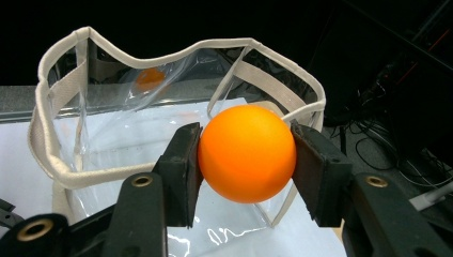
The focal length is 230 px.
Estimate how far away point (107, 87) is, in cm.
27.9
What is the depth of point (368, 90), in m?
1.617
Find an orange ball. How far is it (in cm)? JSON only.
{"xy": [247, 145], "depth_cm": 8.7}
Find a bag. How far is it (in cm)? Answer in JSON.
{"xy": [125, 86], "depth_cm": 28.3}
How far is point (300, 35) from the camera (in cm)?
126.7
